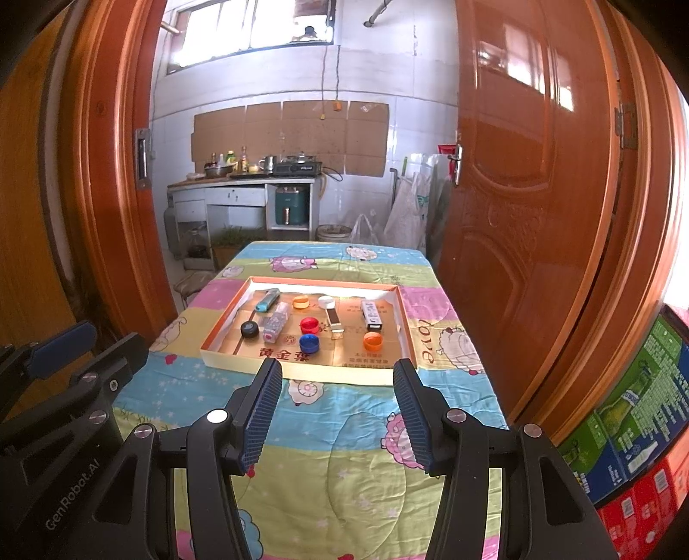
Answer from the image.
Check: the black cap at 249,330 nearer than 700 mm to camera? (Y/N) Y
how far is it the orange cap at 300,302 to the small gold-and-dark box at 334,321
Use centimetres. 9.4 cm
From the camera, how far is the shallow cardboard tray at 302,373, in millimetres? 332 mm
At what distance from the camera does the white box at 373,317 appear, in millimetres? 446 mm
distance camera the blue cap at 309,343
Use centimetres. 39.3 cm
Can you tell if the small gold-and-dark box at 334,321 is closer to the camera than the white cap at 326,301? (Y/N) Y
